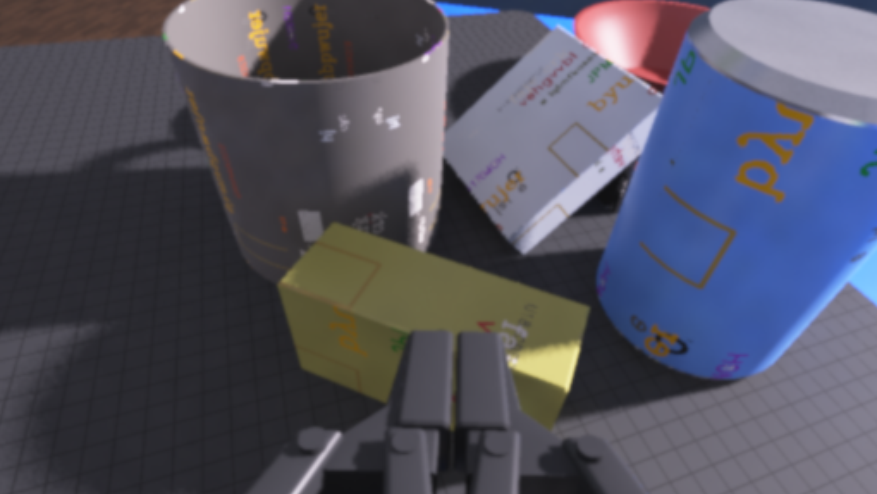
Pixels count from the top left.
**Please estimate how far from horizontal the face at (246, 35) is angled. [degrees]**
Approx. 90°.

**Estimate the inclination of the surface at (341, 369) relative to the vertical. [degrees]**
Approx. 0°.

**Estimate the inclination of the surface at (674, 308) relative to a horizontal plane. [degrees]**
Approx. 90°.

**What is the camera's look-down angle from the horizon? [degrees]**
Approx. 45°.

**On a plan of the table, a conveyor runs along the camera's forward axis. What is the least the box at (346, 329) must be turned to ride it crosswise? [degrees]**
Approx. 23°.

